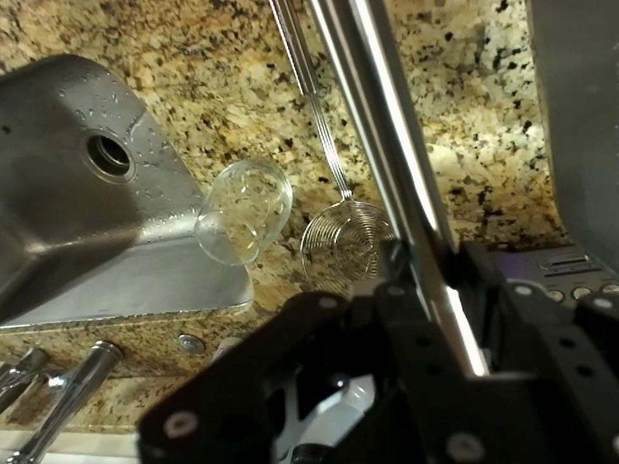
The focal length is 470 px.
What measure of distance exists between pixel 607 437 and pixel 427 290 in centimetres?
9.4

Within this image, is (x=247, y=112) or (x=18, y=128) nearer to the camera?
(x=247, y=112)

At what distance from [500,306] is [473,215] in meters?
0.39

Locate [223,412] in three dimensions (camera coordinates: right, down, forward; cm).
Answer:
(-1.5, 3.2, 8.6)

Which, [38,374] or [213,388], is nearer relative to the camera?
[213,388]

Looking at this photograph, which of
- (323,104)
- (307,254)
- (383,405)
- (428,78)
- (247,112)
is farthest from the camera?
(307,254)

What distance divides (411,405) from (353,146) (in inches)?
16.64

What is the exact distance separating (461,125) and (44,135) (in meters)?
0.84

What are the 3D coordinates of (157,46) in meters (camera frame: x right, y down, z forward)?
(-0.148, -0.182, 0.479)

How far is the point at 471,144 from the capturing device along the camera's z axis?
1.451 ft

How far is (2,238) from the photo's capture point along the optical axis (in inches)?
44.64

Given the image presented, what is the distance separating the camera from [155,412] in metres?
0.09

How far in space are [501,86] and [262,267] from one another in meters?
0.37

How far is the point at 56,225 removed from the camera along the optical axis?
111.8cm

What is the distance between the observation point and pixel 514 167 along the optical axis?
0.44 m

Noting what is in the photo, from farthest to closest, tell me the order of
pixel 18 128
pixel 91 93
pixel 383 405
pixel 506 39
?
pixel 18 128
pixel 91 93
pixel 506 39
pixel 383 405

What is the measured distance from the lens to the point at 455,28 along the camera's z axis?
38.5 centimetres

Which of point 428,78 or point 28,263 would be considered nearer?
point 428,78

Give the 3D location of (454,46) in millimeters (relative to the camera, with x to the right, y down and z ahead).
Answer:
(124, -158, 394)

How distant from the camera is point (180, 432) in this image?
0.08 m

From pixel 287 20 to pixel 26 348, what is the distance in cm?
88.8

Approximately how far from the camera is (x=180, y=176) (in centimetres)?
92.1

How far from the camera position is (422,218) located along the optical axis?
0.496 feet
